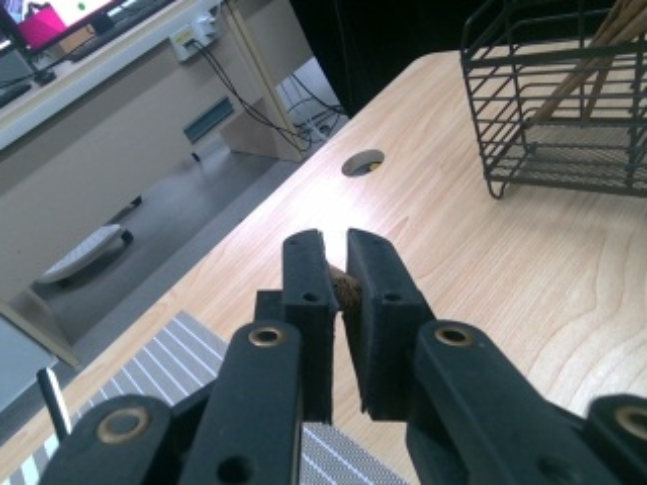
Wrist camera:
How far is pixel 284,19 from where the picture was taken? In metres, please.
1.60 metres
How far is pixel 134,63 from where the picture was taken? In metres, please.
1.29 metres
How do pixel 41,71 and pixel 500,192 compare, which is closer to the camera?
pixel 500,192
What's the z-distance of pixel 138,132 from the camera? In metres, please.
1.37 metres
What distance is pixel 23,334 from the camera at? In metres, please.
1.25 metres
How far from the camera would you say pixel 546,348 is? In metres, please.
0.26 metres
